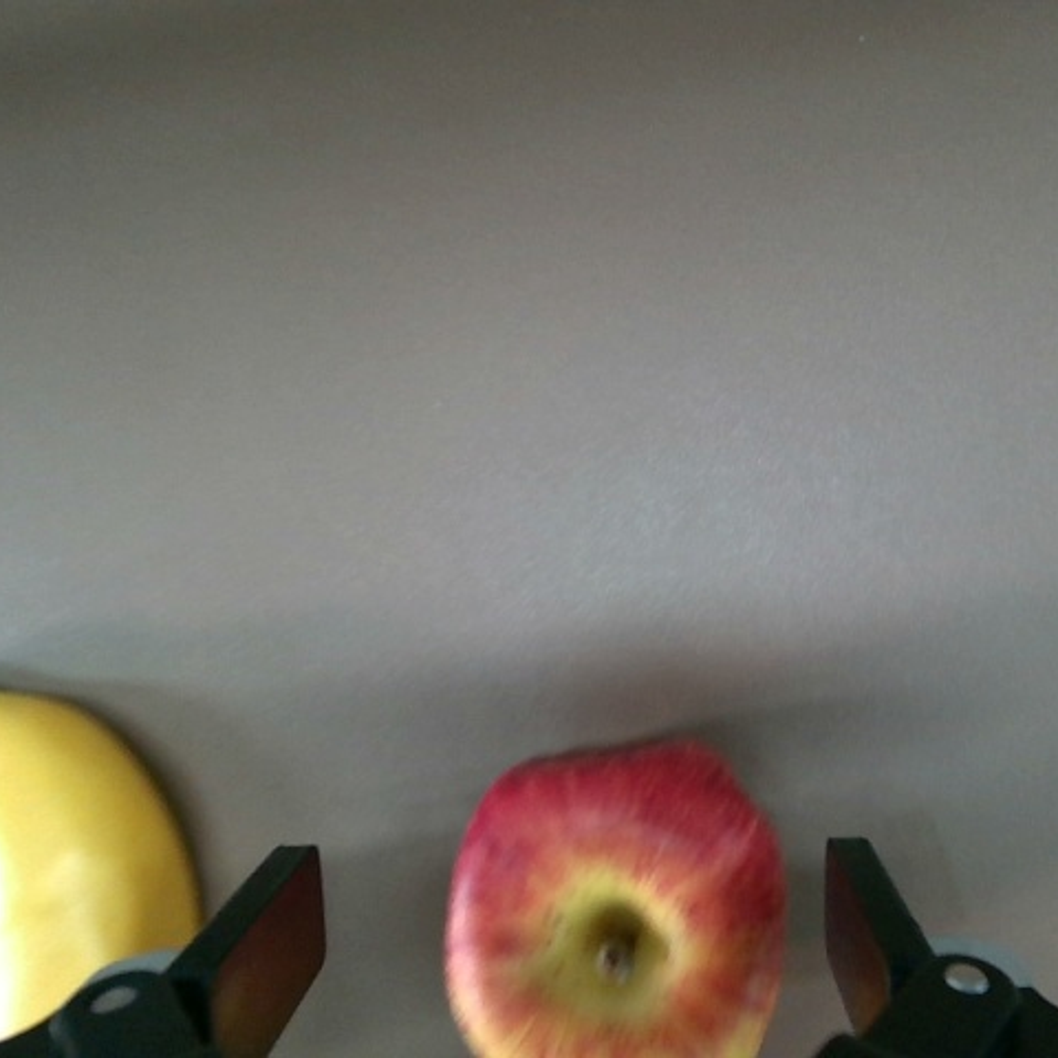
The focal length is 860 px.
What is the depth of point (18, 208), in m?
0.233
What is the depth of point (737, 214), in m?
0.219
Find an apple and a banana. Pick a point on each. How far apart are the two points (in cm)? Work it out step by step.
Apple: pixel (618, 887), depth ≈ 15.7 cm
Banana: pixel (60, 836), depth ≈ 18.8 cm
Gap in the image plane ≈ 12.4 cm
Depth gap = 18.8 - 15.7 = 3.1 cm
Total distance = sqrt(gap in the image plane^2 + depth gap^2) = sqrt(12.4^2 + 3.1^2) = 12.8 cm
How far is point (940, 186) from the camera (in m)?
0.217
